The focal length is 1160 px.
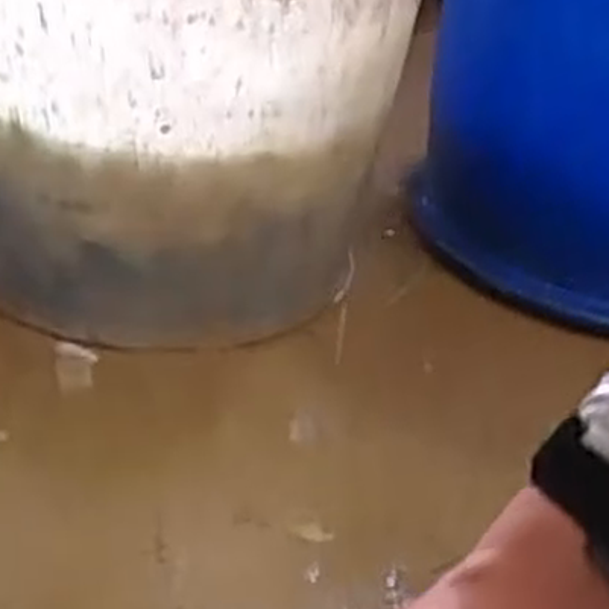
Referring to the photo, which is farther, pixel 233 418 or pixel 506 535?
pixel 233 418

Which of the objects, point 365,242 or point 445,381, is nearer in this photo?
point 445,381

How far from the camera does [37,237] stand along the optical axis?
4.103ft

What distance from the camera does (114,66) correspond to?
111.5cm

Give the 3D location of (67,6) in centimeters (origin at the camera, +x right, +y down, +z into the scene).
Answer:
(-21.8, -27.3, 107.2)

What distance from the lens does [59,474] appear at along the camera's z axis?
1.10 metres

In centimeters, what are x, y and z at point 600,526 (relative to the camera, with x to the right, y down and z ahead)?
(9.5, 7.2, 37.7)

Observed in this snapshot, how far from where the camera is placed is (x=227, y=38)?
3.592ft

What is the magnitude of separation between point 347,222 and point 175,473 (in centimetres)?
47.0

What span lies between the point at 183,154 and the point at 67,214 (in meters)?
0.16

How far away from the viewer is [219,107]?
1.13 m

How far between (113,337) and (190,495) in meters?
0.26

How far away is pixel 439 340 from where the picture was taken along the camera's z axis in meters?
1.37

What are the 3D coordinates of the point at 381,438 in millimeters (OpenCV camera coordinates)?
(81, 141, 1220)

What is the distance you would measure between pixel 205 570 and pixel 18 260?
1.420 feet

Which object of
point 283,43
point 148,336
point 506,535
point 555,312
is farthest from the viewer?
point 555,312

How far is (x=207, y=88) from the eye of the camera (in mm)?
1121

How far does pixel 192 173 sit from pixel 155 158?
0.04m

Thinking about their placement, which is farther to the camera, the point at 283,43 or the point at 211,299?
the point at 211,299

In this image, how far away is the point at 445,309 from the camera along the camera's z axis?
1422 millimetres

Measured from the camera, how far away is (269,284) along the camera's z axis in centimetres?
142.0

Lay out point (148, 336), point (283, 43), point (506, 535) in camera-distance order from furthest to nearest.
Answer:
point (148, 336) → point (283, 43) → point (506, 535)

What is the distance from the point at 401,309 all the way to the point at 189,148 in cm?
38.6
